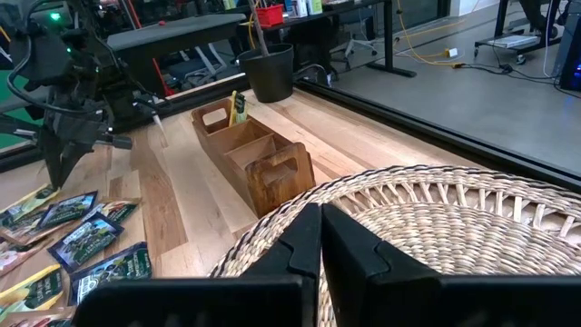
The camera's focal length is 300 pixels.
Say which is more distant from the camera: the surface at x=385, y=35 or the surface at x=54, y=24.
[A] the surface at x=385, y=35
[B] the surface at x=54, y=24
A

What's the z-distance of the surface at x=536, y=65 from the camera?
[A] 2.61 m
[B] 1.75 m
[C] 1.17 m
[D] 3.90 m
A

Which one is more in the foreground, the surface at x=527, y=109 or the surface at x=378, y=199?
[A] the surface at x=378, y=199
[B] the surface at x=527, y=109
A

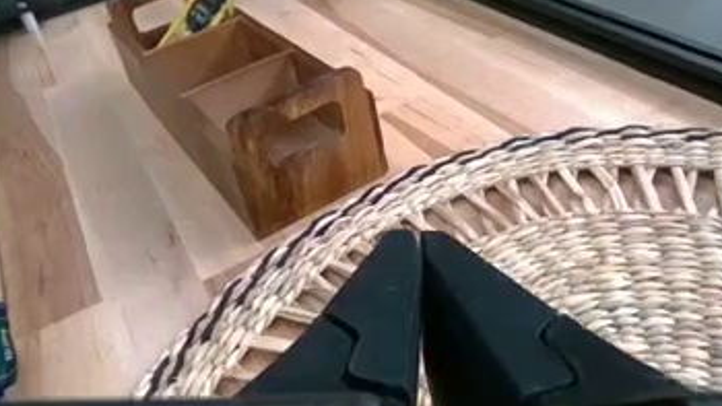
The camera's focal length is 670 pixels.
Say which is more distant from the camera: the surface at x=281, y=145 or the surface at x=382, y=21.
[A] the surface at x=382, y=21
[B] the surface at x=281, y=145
A

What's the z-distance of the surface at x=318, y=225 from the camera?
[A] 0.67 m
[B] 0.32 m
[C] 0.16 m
B

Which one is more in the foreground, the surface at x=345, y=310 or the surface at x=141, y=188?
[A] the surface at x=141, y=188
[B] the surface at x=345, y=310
B

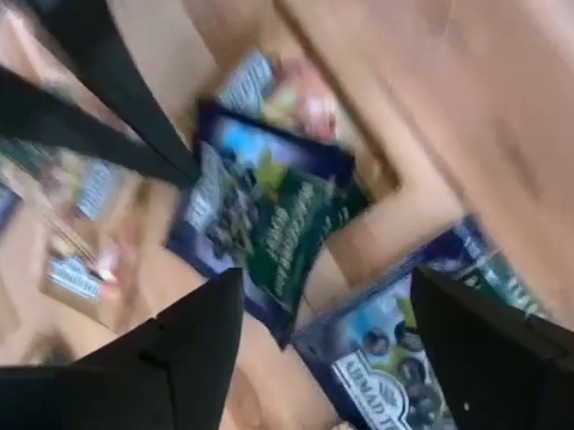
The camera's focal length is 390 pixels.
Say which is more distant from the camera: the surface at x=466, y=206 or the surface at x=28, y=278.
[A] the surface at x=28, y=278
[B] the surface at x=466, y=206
A

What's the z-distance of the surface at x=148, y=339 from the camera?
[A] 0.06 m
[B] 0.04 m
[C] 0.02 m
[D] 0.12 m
A

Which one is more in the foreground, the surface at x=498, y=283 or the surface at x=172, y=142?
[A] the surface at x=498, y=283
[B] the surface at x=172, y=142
A

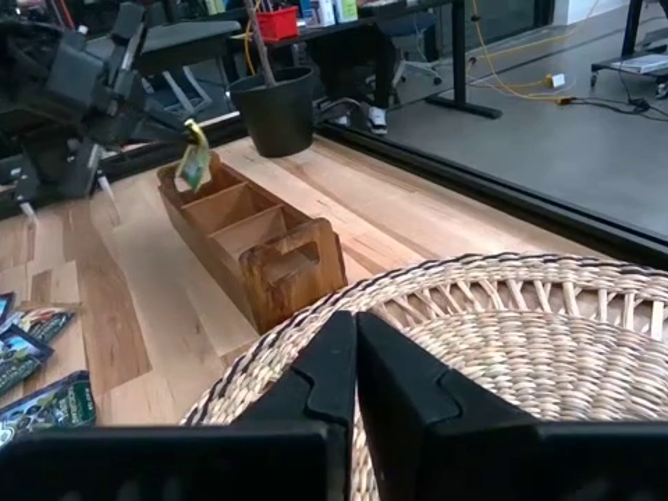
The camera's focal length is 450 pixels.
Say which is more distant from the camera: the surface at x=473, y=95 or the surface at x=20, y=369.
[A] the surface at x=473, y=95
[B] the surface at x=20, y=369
A

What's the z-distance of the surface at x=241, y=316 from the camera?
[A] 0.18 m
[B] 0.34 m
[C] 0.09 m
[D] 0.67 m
B

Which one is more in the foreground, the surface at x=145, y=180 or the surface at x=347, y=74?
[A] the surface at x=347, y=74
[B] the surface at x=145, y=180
B

